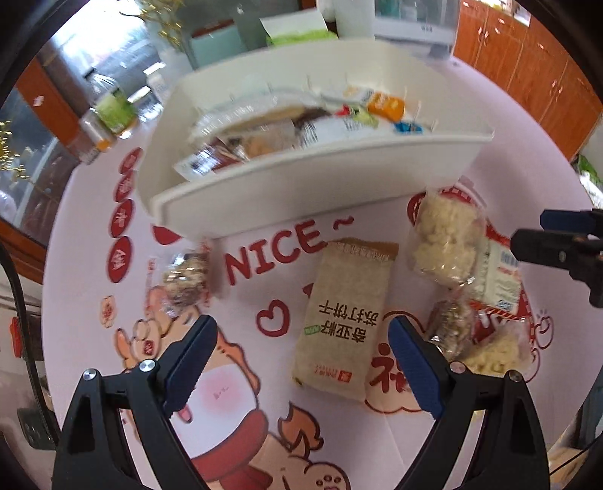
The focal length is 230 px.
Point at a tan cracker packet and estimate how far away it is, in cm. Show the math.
Location: (344, 313)
Opposite edges: (307, 306), (380, 322)
Size in pixels = √((380 − 307)² + (322 − 306)²) = 75 px
Real size ≈ 5.5 cm
Depth = focal length × real size ÷ size in pixels = 230 × 5.5 ÷ 75 = 16.9 cm
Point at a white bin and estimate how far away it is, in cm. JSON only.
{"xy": [283, 186], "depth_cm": 15.7}
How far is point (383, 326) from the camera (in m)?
0.169
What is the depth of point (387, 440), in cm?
13.2
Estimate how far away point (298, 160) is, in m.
0.134
